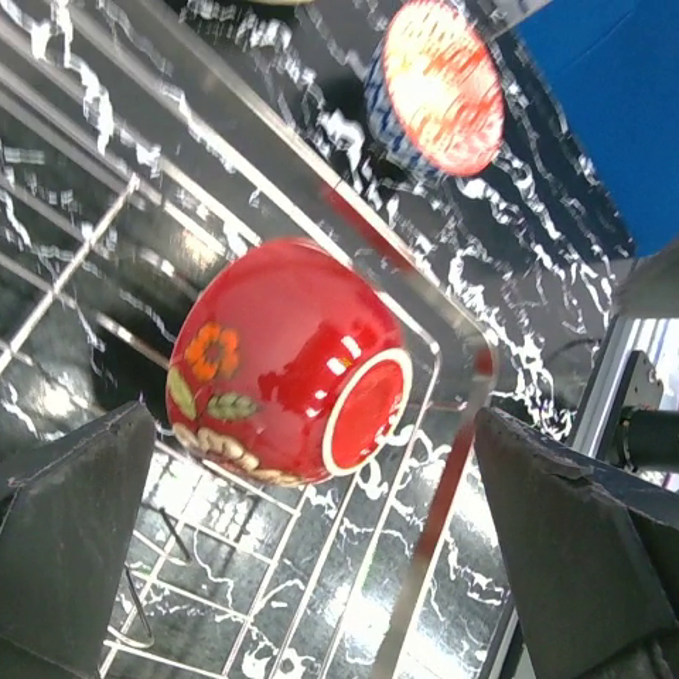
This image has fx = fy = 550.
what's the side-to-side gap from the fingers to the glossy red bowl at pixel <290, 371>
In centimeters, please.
1.0 cm left, approximately.
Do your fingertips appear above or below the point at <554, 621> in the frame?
The fingertips appear above the point at <554, 621> in the frame.
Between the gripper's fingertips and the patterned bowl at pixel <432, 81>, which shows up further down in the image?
The gripper's fingertips are further down in the image.
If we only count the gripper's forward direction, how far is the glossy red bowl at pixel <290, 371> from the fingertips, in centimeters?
Close to 4.2 cm.
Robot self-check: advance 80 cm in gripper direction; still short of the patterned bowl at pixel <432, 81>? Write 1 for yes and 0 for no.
0
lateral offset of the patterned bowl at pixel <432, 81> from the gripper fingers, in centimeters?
About 8.2 cm right, I think.
